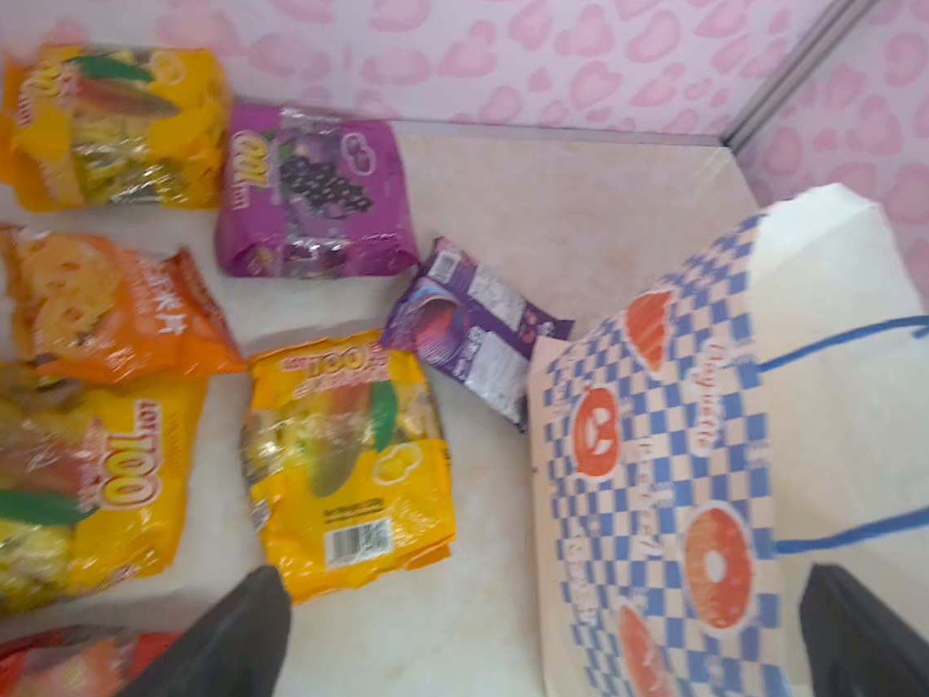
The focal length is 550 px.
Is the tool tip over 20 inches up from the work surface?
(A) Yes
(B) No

(B) No

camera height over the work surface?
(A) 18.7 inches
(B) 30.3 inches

(A) 18.7 inches

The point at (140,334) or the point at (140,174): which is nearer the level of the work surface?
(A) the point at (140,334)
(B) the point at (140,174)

(B) the point at (140,174)

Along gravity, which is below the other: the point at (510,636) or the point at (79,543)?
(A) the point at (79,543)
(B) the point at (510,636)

(B) the point at (510,636)

